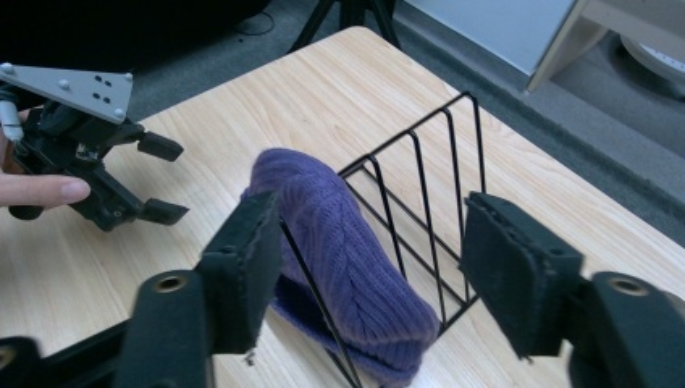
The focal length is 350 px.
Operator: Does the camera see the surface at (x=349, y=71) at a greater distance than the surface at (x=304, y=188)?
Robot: Yes.
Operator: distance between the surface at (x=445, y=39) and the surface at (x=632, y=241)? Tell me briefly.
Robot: roughly 135.3 centimetres
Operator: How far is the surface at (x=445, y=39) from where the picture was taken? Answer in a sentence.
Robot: The depth is 150.9 centimetres.
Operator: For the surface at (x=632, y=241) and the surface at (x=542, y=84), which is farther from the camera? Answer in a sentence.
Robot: The surface at (x=542, y=84) is deeper.
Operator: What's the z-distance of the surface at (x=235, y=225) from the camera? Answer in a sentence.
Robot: The surface at (x=235, y=225) sits about 8.2 centimetres away.
